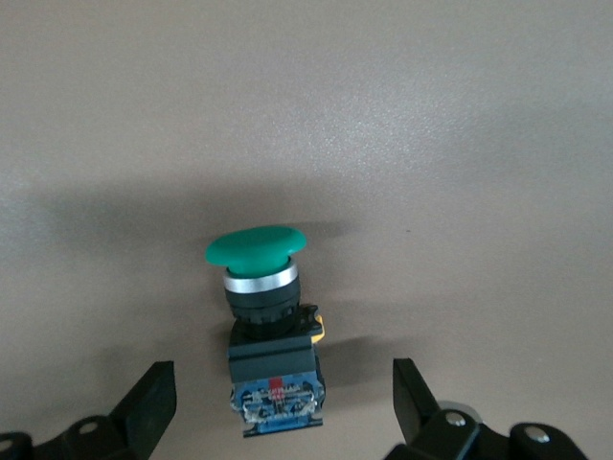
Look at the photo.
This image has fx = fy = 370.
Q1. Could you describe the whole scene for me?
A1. A push-button switch with a green mushroom-shaped cap lies on a plain, pale greyish surface. Two black gripper fingers reach in from the bottom corners, one on either side of it. Soft shadows fall around the switch, and light reflects faintly off the surface.

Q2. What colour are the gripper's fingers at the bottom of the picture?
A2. The gripper's fingers are black.

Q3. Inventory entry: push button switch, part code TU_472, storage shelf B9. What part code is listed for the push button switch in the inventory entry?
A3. The part code listed is TU_472.

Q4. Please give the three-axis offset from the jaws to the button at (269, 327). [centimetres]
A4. 0.4cm to the left, then 2.6cm up, then 2.0cm back

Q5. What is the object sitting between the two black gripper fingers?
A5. A push button switch

